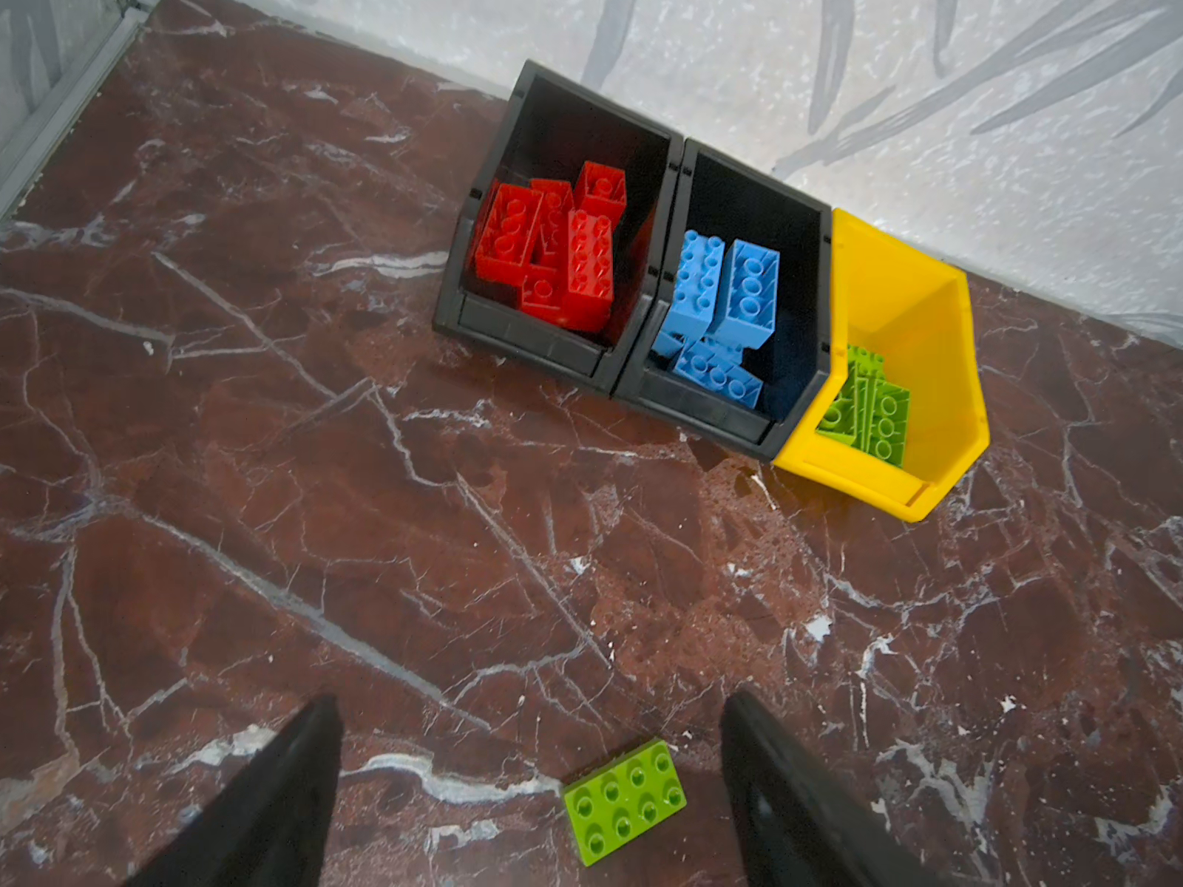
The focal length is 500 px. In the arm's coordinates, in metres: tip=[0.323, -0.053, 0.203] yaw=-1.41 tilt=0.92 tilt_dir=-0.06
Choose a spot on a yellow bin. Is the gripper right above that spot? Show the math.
Yellow bin: at (901, 312)
Going straight down, the gripper lands at: (434, 693)
Offset right in the picture ≈ 0.346 m
Offset up in the picture ≈ 0.257 m
Picture right, in the arm's axes = (cos(yaw), sin(yaw)) = (cos(-1.41), sin(-1.41)) = (0.160, -0.987)
Picture up, in the arm's axes = (-sin(yaw), cos(yaw)) = (0.987, 0.160)
Move = offset right × picture right + offset up × picture up = 0.346 × (0.160, -0.987) + 0.257 × (0.987, 0.160) = (0.309, -0.300) m
Goal = tip + move = (0.323, -0.053) + (0.309, -0.300) = (0.632, -0.353) m
Distance to move = √(0.309² + (-0.300)²) = 0.431 m
Lined up (within 0.02 m)? 0.431 ≥ 0.02, so no
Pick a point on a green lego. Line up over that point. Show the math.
Green lego: at (625, 796)
Going straight down, the gripper lands at: (434, 693)
Offset right in the picture ≈ 0.102 m
Offset up in the picture ≈ -0.047 m
Picture right, in the arm's axes = (cos(yaw), sin(yaw)) = (cos(-1.41), sin(-1.41)) = (0.160, -0.987)
Picture up, in the arm's axes = (-sin(yaw), cos(yaw)) = (0.987, 0.160)
Move = offset right × picture right + offset up × picture up = 0.102 × (0.160, -0.987) + (-0.047) × (0.987, 0.160) = (-0.030, -0.108) m
Goal = tip + move = (0.323, -0.053) + (-0.030, -0.108) = (0.293, -0.161) m
Distance to move = √((-0.030)² + (-0.108)²) = 0.112 m
Lined up to begin with (within 0.02 m)? 0.112 ≥ 0.02, so no
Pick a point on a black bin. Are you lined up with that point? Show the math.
Black bin: at (561, 127)
Going straight down, the gripper lands at: (434, 693)
Offset right in the picture ≈ 0.058 m
Offset up in the picture ≈ 0.347 m
Picture right, in the arm's axes = (cos(yaw), sin(yaw)) = (cos(-1.41), sin(-1.41)) = (0.160, -0.987)
Picture up, in the arm's axes = (-sin(yaw), cos(yaw)) = (0.987, 0.160)
Move = offset right × picture right + offset up × picture up = 0.058 × (0.160, -0.987) + 0.347 × (0.987, 0.160) = (0.352, -0.002) m
Goal = tip + move = (0.323, -0.053) + (0.352, -0.002) = (0.675, -0.055) m
Distance to move = √(0.352² + (-0.002)²) = 0.352 m
Lined up (within 0.02 m)? 0.352 ≥ 0.02, so no
